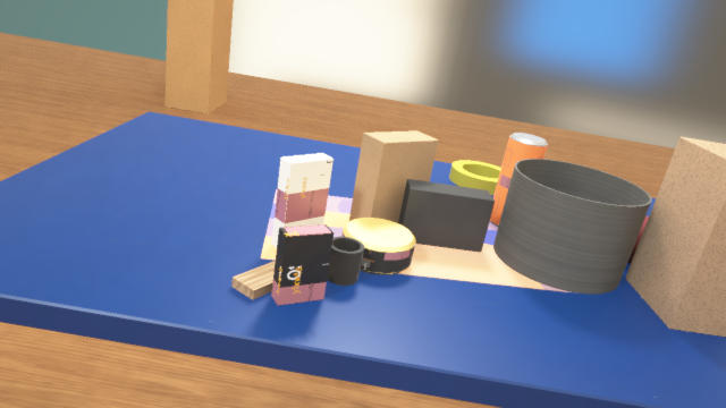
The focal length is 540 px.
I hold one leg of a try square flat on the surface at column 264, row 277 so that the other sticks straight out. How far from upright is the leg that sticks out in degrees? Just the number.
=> 0
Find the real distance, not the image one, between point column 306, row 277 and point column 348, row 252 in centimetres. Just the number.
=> 6
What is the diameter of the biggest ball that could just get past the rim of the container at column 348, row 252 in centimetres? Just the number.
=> 3
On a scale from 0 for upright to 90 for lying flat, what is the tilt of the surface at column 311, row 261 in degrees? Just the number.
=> 0
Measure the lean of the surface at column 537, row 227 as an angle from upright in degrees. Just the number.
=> 0
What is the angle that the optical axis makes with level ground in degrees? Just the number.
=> 21
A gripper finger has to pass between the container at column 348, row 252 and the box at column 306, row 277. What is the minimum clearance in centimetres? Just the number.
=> 2
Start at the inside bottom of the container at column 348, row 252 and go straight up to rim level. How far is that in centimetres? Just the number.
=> 4
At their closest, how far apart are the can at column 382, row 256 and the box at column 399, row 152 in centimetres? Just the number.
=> 2
